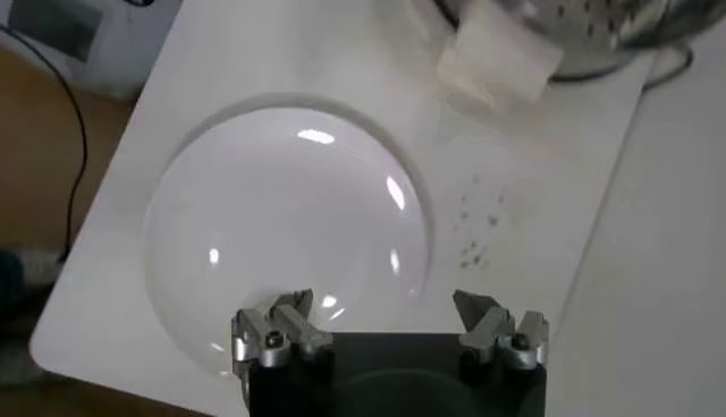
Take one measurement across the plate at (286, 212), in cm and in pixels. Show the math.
True size: about 31.3 cm
Opposite edges: (146, 269), (415, 193)
Size in pixels = sqrt((415 - 146)^2 + (269 - 193)^2) = 280 px
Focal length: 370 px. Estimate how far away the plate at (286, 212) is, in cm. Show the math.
Depth = focal length * true size / size in pixels = 370 * 31.3 / 280 = 41.4 cm
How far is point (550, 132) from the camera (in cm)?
51.0
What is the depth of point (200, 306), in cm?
41.9
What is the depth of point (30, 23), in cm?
81.4
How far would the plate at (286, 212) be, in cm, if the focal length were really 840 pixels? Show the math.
Depth = focal length * true size / size in pixels = 840 * 31.3 / 280 = 93.9 cm
